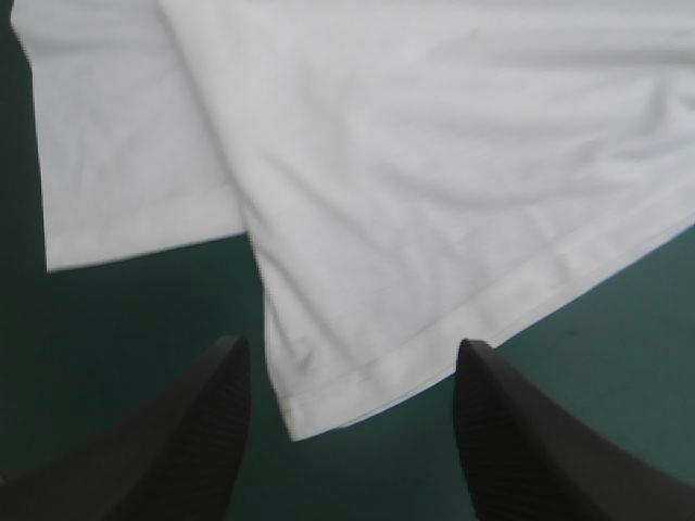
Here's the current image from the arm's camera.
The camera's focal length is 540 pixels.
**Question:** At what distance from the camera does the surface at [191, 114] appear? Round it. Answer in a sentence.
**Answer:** The depth of the surface at [191, 114] is 0.30 m.

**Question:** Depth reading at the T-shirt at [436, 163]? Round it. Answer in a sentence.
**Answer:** Looking through the camera, the T-shirt at [436, 163] is about 0.27 m away.

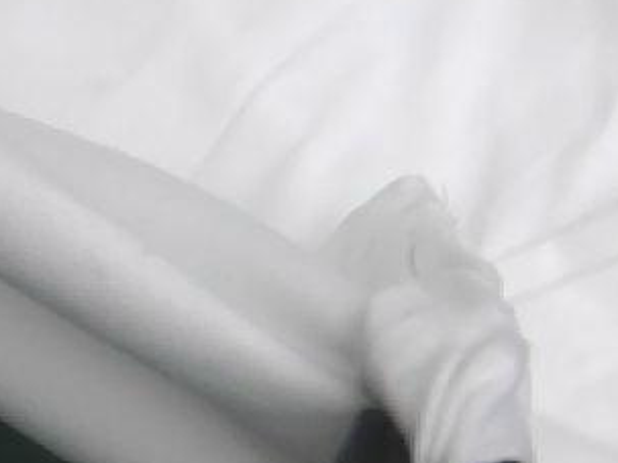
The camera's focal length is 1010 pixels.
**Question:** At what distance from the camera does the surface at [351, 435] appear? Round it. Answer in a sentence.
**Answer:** The depth of the surface at [351, 435] is 0.11 m.

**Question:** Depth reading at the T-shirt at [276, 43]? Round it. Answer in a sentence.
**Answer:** Looking through the camera, the T-shirt at [276, 43] is about 0.26 m away.

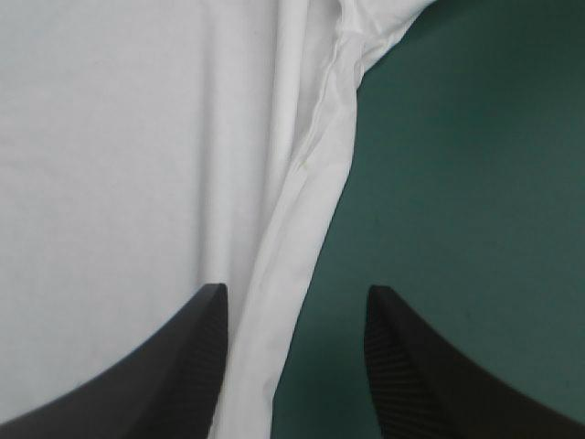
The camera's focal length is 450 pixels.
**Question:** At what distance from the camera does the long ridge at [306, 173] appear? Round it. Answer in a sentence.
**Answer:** The depth of the long ridge at [306, 173] is 0.30 m.

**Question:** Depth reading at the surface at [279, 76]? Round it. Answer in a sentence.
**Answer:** Looking through the camera, the surface at [279, 76] is about 0.33 m away.

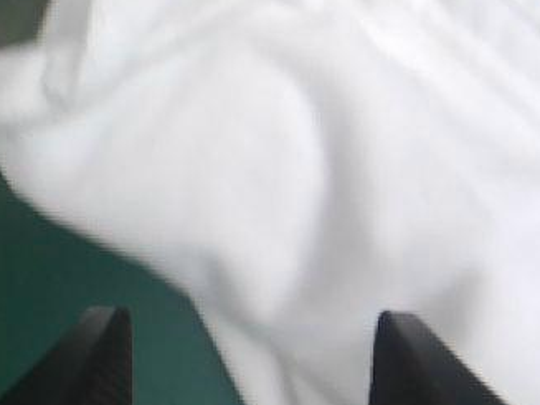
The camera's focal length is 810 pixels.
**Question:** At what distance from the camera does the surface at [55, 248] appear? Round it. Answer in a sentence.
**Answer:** The depth of the surface at [55, 248] is 0.30 m.

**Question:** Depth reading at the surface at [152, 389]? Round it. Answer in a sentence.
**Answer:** Looking through the camera, the surface at [152, 389] is about 0.29 m away.

